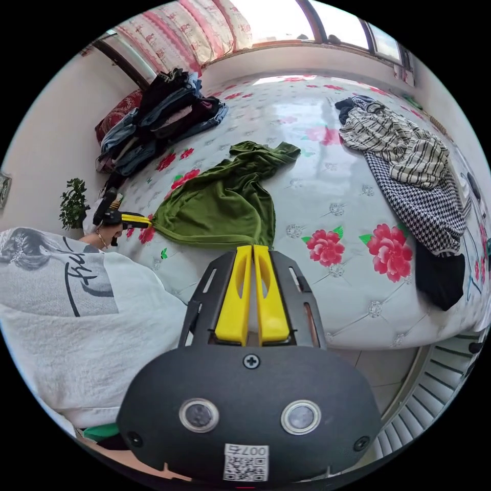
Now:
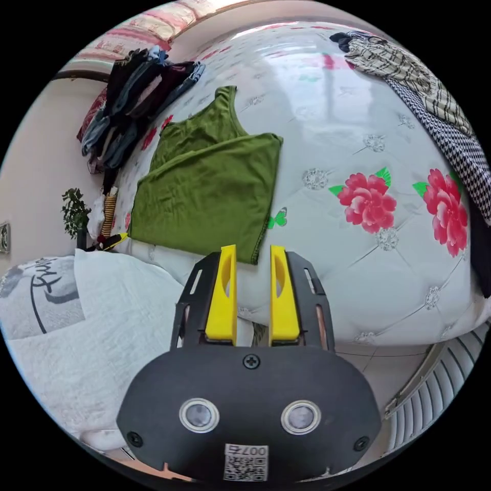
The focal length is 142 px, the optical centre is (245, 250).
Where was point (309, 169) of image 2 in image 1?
[291, 224]
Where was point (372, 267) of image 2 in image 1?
[325, 287]
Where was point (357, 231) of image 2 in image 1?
[316, 265]
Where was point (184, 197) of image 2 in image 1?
[198, 223]
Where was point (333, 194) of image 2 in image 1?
[303, 241]
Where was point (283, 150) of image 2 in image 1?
[276, 208]
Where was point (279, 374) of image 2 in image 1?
on the gripper
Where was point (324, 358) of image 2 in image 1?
on the gripper
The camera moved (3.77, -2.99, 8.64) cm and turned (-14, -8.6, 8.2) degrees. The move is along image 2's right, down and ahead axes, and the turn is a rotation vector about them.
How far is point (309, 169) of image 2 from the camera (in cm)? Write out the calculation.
Same point in image 1: (291, 224)
Lens distortion: too large to triangulate
Depth by eye ~ 15.0 cm
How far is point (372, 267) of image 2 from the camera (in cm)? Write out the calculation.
Same point in image 1: (325, 287)
Lens distortion: too large to triangulate
Depth by eye ~ 11.8 cm
